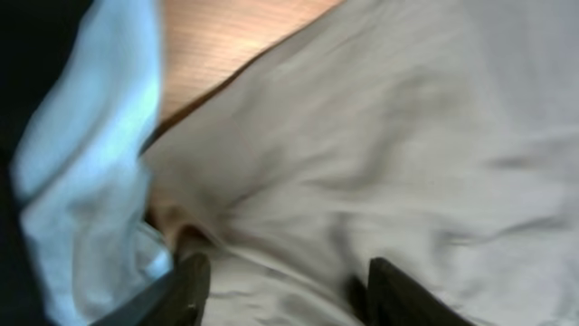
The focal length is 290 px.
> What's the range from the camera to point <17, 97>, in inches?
4.3 in from the camera.
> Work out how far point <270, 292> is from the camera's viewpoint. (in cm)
I'd say 19.3 cm.
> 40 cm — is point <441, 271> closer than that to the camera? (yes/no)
yes
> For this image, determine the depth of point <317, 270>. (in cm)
20.0 cm or so.
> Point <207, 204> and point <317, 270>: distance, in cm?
I'd say 9.1 cm.
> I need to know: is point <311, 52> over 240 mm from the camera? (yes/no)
no
